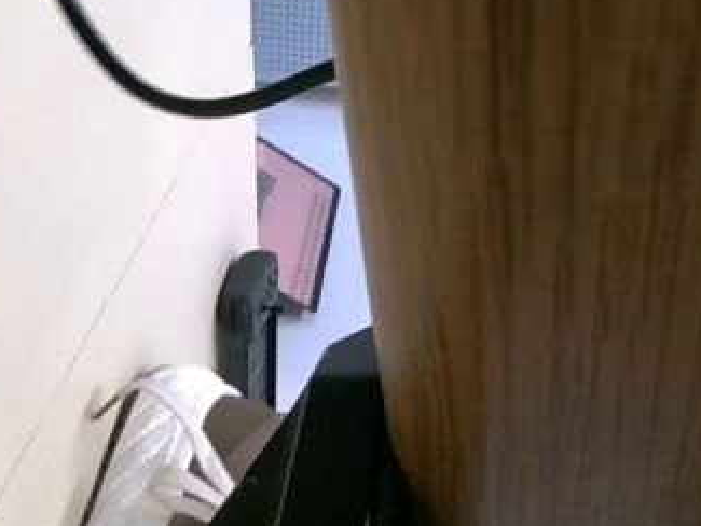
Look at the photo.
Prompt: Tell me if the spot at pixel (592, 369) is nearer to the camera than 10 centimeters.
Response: Yes

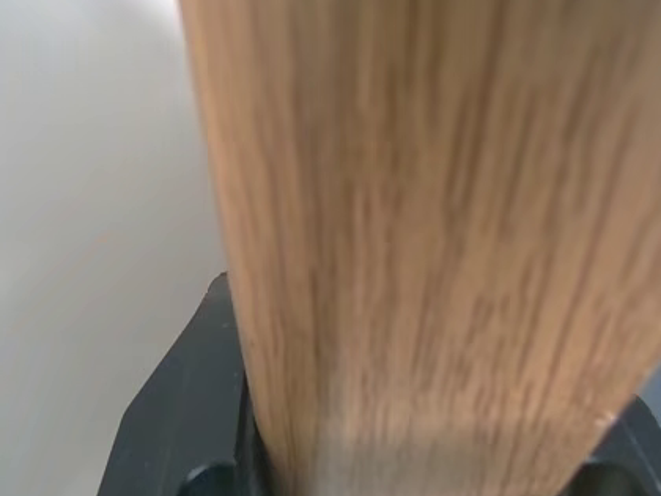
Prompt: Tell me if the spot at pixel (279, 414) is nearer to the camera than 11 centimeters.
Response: Yes

